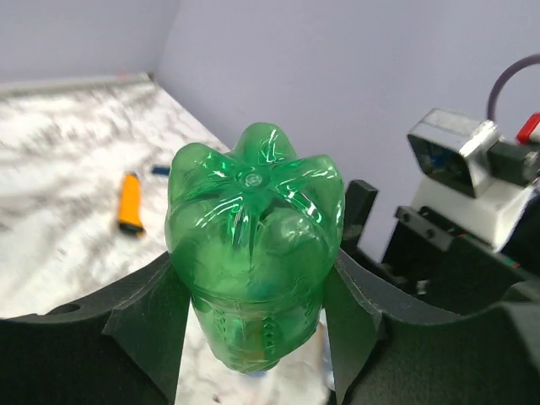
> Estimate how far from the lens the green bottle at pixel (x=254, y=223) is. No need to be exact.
In camera coordinates, the green bottle at pixel (x=254, y=223) has a depth of 10 cm.
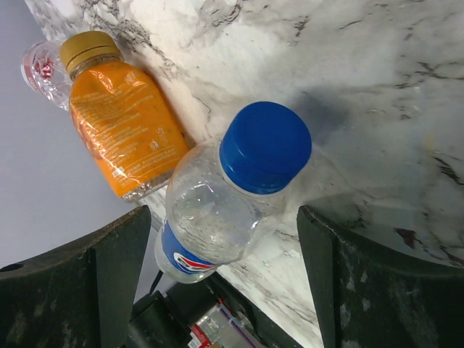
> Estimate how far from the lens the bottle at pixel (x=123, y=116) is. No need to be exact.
In camera coordinates, the bottle at pixel (x=123, y=116) has a depth of 19 cm.
